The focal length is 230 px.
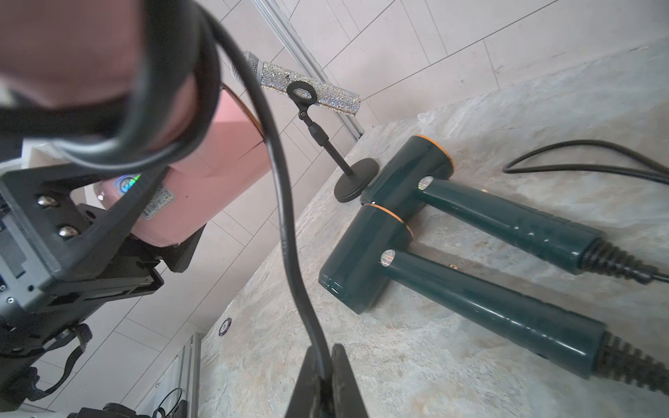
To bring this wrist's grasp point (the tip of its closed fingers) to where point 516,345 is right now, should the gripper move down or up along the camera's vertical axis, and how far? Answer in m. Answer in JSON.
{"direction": "down", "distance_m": 0.036}

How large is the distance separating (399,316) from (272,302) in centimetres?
28.7

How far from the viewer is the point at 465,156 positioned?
33.7cm

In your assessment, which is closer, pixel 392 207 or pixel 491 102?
pixel 392 207

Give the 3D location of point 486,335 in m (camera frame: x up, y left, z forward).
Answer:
(-0.088, -0.135, 0.194)

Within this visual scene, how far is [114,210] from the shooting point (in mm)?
141

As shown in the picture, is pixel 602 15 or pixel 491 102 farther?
pixel 491 102

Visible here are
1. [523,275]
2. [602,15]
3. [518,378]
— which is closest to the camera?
[518,378]

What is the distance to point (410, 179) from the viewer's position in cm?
30.7

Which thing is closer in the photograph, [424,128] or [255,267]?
[424,128]

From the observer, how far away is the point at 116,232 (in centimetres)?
14.1

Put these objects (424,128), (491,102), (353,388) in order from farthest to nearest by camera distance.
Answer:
1. (424,128)
2. (491,102)
3. (353,388)

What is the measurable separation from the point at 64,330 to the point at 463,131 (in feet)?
1.670

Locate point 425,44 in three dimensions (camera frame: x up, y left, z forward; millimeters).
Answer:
(307, -190, 436)

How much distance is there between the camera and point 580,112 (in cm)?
25.6

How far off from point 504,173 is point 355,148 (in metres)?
0.441

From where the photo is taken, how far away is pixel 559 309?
0.151 m

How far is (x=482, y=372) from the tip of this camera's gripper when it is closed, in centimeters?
16.1

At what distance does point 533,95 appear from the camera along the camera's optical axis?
31.9 cm

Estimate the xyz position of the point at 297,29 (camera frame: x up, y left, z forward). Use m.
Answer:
(0.482, 0.072, 0.631)

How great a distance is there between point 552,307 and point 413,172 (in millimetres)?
192

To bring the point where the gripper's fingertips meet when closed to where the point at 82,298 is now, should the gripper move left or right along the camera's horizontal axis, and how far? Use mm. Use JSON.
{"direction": "left", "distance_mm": 154}

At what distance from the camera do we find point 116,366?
599mm

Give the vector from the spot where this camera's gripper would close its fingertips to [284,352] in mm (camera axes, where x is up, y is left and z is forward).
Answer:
(-134, 61, 260)

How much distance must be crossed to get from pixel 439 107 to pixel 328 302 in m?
0.441

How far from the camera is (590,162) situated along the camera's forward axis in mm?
218

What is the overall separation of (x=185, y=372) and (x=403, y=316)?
555 mm
